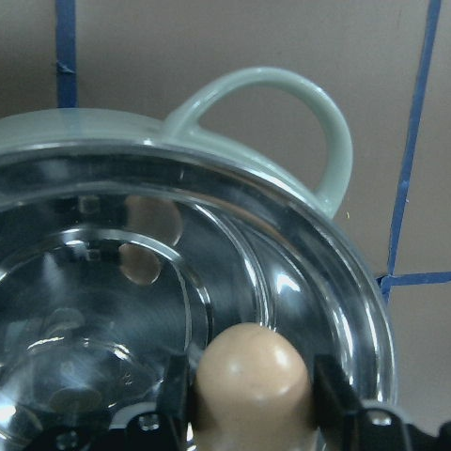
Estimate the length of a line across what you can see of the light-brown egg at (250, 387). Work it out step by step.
Real size: about 3.8 cm
Edge pixels: (194, 387), (310, 387)
Apparent size = 310 - 194 = 116 px
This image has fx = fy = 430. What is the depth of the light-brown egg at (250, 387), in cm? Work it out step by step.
Distance = focal length * real size / apparent size = 430 * 3.8 / 116 = 14.1 cm
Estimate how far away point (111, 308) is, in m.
0.227
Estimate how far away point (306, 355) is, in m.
0.208
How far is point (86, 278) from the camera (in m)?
0.219
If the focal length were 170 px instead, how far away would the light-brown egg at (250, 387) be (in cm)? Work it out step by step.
Distance = focal length * real size / apparent size = 170 * 3.8 / 116 = 5.6 cm
